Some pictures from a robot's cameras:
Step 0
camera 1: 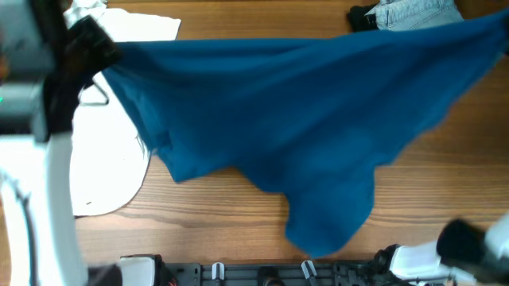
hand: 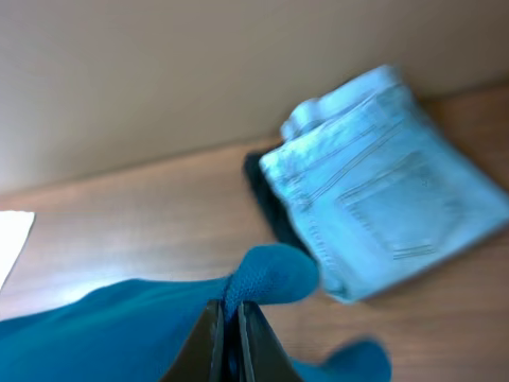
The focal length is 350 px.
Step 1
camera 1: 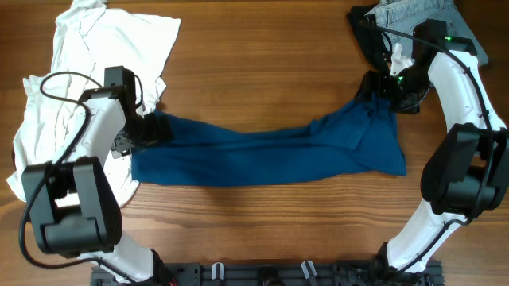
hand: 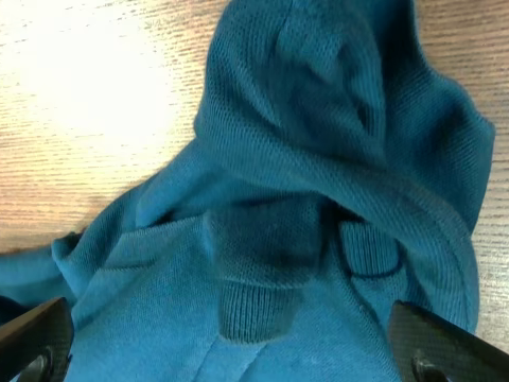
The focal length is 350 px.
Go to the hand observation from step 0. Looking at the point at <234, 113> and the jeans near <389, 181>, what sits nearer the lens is the jeans near <389, 181>.
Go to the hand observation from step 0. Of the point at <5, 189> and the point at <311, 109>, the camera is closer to the point at <311, 109>.
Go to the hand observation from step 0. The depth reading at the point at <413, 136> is 0.484 m.
